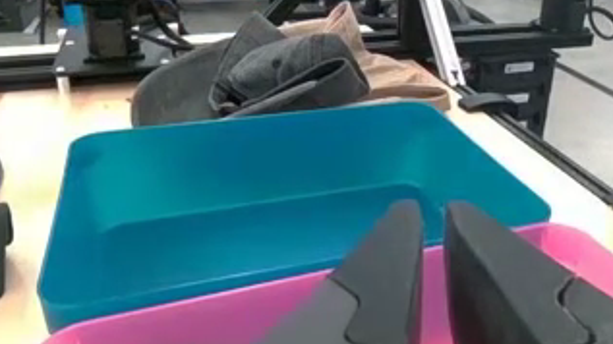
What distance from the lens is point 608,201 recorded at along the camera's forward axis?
1.589 ft

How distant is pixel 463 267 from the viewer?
0.289 feet

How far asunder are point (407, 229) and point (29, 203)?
482mm

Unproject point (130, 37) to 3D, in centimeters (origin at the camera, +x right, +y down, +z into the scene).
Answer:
(-20.4, -15.9, 75.1)

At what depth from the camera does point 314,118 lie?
1.522ft

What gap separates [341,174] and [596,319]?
0.43m

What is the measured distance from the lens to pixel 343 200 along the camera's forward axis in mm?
497

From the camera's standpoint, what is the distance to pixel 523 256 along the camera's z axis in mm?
80

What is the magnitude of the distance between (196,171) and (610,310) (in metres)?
0.41

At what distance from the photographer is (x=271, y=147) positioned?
46.8 cm

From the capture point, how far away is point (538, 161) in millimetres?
556

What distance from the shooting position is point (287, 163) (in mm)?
479

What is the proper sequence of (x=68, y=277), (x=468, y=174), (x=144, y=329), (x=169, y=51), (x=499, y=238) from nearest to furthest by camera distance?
(x=499, y=238) → (x=144, y=329) → (x=68, y=277) → (x=468, y=174) → (x=169, y=51)

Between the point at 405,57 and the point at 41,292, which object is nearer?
the point at 41,292

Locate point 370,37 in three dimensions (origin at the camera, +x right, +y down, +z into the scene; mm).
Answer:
(91, -190, 870)

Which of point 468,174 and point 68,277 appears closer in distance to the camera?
point 68,277

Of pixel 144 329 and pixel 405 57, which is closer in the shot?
pixel 144 329

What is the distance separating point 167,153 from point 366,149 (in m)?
0.15

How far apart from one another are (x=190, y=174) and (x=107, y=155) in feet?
0.19

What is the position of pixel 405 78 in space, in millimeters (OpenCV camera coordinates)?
(124, -118, 771)

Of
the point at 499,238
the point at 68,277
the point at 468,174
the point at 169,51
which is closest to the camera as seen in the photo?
the point at 499,238

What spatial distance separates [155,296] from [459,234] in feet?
0.74

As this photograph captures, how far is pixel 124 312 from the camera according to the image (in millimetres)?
294
